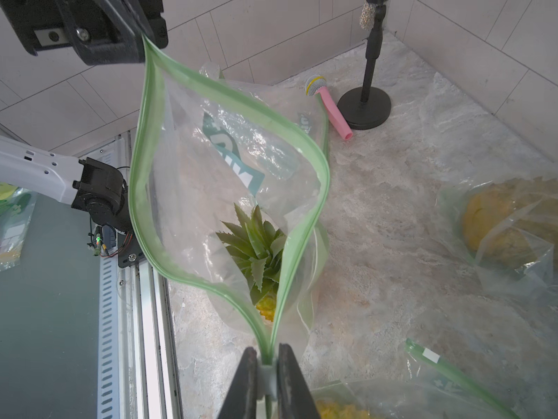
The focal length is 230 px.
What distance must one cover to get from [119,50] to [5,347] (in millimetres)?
642

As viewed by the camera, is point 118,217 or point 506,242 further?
point 118,217

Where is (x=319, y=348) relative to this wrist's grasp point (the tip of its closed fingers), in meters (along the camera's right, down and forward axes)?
(0.066, 0.143, 0.260)

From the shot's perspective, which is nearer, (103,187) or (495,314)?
(495,314)

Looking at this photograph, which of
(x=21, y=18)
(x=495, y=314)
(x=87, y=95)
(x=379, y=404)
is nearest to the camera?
(x=21, y=18)

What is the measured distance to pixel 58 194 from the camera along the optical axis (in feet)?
1.21

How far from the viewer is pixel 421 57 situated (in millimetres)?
617

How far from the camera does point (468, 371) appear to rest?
1.033ft

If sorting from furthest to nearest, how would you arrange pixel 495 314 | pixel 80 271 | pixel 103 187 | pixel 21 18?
pixel 80 271, pixel 103 187, pixel 495 314, pixel 21 18

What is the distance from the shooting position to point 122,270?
47.3 cm

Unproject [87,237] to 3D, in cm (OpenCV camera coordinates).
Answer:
(-45.6, 6.3, 53.0)

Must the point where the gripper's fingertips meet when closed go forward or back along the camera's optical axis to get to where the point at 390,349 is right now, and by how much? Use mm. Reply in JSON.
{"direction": "forward", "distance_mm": 247}

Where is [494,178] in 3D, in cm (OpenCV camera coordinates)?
(37.5, -4.8, 43.5)

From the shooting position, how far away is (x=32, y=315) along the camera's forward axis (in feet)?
1.51

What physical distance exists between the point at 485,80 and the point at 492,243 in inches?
14.17

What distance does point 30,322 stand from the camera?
0.45 m

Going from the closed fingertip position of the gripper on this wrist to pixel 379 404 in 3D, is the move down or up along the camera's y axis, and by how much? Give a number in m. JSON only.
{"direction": "down", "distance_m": 0.189}

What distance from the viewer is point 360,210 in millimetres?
451

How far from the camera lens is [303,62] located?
74.0 cm

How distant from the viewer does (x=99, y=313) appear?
1.437ft

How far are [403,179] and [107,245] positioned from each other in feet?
2.07

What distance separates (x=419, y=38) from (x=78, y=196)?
801 millimetres

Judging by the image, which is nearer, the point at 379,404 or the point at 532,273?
the point at 532,273

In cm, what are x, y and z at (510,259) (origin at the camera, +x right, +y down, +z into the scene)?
(26.4, 5.4, 28.1)

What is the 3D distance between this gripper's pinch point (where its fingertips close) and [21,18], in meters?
0.26

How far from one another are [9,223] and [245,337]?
2.399ft

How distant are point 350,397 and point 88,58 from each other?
445 millimetres
